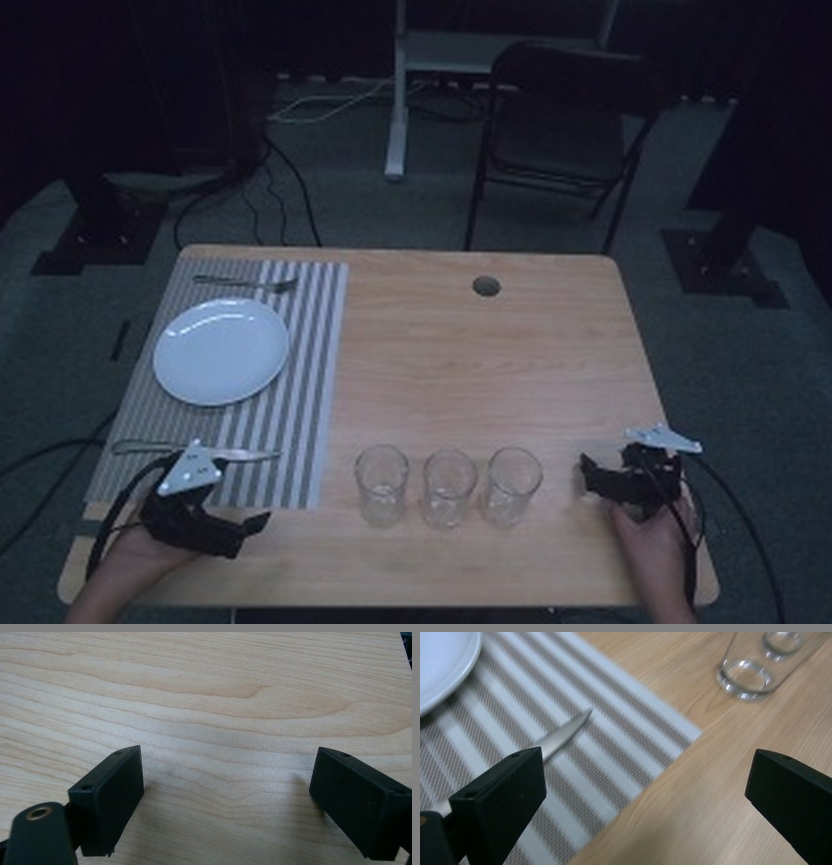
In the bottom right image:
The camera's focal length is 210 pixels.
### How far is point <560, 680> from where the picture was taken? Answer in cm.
roughly 19.7 cm

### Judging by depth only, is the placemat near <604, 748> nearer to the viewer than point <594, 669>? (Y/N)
Y

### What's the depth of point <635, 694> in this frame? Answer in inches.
roughly 7.6 in

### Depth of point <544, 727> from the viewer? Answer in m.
roughly 0.170 m

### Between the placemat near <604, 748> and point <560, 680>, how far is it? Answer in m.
roughly 0.084 m

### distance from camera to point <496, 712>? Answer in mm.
roughly 175 mm

